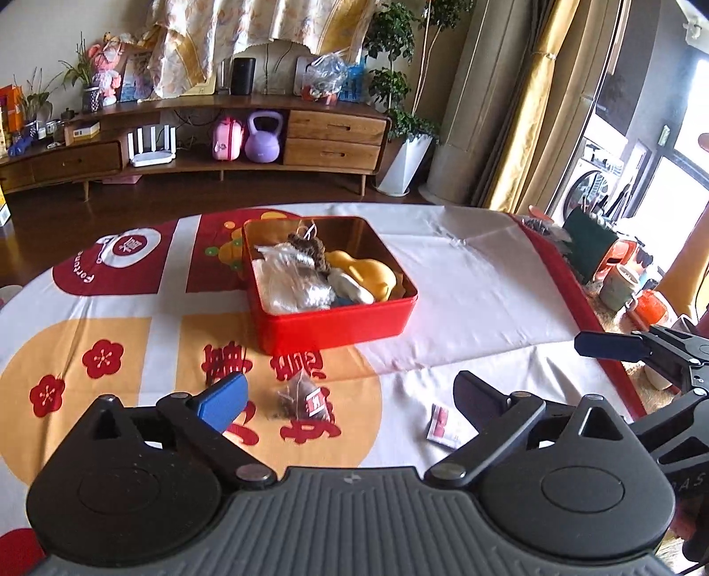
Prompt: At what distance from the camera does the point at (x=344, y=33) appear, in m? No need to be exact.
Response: around 1.30 m

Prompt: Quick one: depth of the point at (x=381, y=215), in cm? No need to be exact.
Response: around 62 cm

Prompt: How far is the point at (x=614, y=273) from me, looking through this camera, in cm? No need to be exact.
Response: around 55 cm

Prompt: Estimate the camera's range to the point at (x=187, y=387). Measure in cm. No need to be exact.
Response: around 29 cm

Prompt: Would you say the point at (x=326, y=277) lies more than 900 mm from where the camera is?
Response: no

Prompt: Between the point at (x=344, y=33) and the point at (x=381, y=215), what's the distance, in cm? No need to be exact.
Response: around 136 cm

